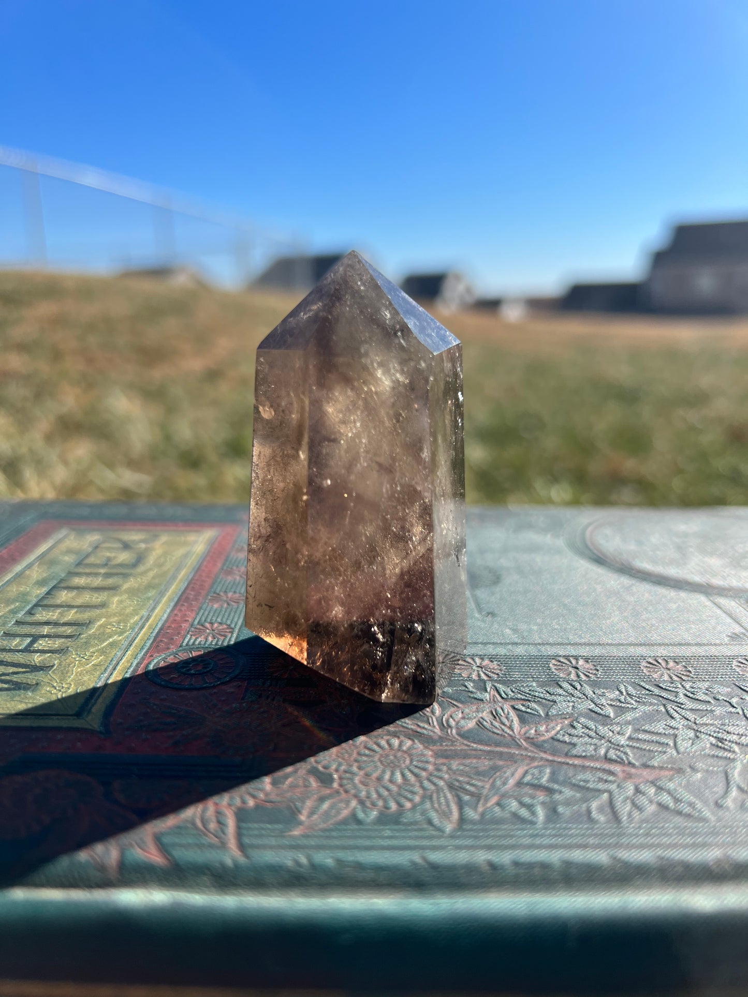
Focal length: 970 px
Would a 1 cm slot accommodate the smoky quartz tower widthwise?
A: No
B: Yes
A
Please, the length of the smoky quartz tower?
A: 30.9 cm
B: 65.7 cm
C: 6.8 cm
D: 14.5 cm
C
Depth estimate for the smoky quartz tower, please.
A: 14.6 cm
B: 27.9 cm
A
